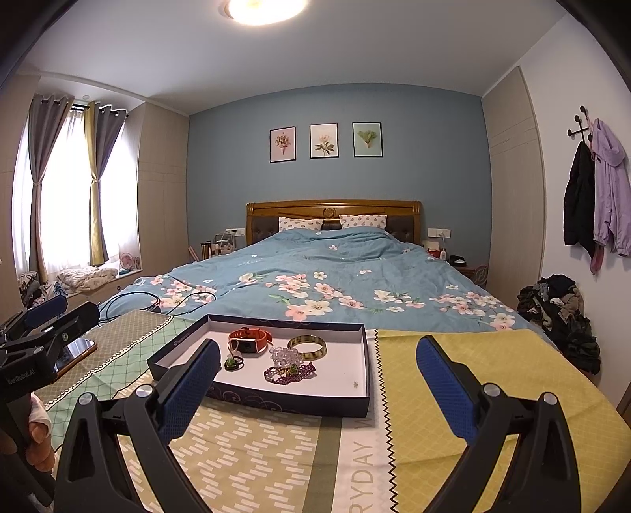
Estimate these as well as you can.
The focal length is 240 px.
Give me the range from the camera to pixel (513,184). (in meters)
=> It's about 1.584 m away.
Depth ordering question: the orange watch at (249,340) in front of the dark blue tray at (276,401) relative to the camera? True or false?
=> false
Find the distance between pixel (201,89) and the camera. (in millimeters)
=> Roughly 1861 mm from the viewpoint.
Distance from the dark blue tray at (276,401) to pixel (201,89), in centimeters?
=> I get 296.2 cm.
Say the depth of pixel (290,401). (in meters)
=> Depth: 0.237 m.
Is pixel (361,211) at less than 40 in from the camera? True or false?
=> false
